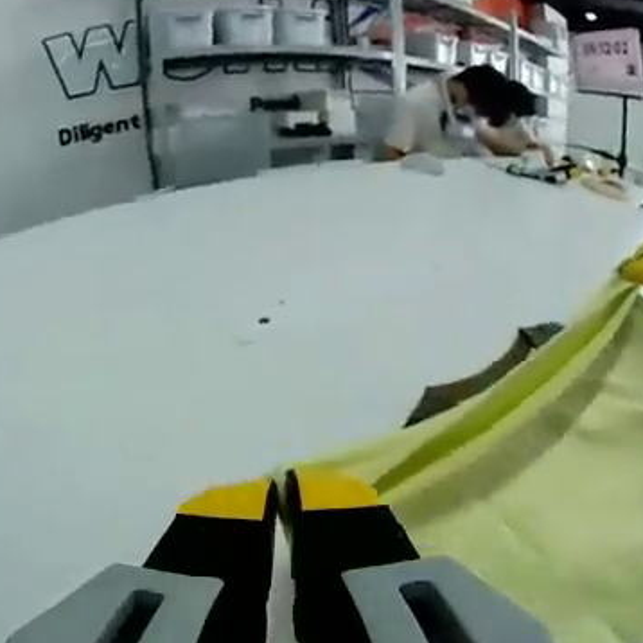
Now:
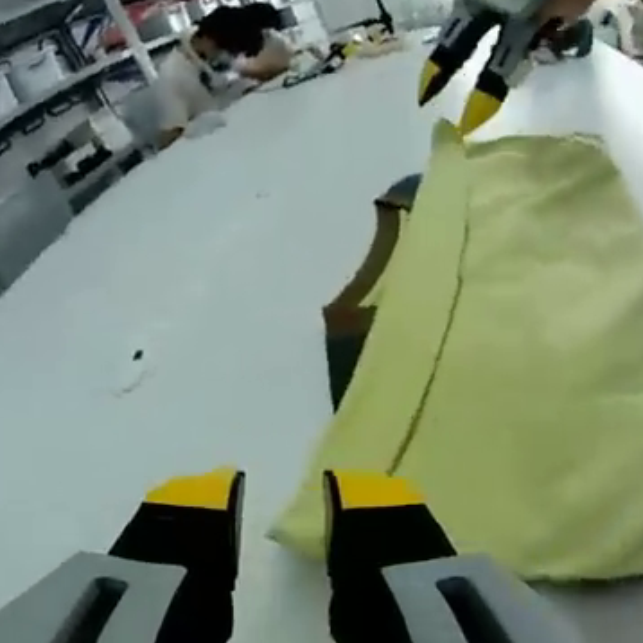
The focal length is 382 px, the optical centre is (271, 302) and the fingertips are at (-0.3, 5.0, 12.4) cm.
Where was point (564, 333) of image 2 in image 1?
[584, 532]
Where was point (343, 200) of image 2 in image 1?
[497, 309]
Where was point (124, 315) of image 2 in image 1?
[273, 280]
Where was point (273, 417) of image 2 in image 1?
[336, 440]
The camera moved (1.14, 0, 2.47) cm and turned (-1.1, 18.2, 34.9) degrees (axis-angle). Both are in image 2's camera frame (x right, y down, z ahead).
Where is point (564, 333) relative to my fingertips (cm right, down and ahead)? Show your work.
Same point in image 1: (584, 532)
Lens distortion: too large to triangulate
Estimated depth ≈ 14.4 cm
Right of the camera ≈ 14.2 cm
Down from the camera ≈ 1.5 cm
From the fingertips = (right, down, depth) − fingertips = (14.2, 1.5, 14.4) − (-0.3, 5.0, 12.4) = (14.5, -3.5, 2.0) cm
Would the fingertips close on that exact spot? no
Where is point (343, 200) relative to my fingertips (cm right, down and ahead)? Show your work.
Same point in image 1: (497, 309)
Lens distortion: too large to triangulate
Estimated depth ≈ 33.1 cm
Right of the camera ≈ 6.5 cm
Down from the camera ≈ -9.2 cm
From the fingertips = (right, down, depth) − fingertips = (6.5, -9.2, 33.1) − (-0.3, 5.0, 12.4) = (6.8, -14.2, 20.7) cm
Would the fingertips close on that exact spot? no
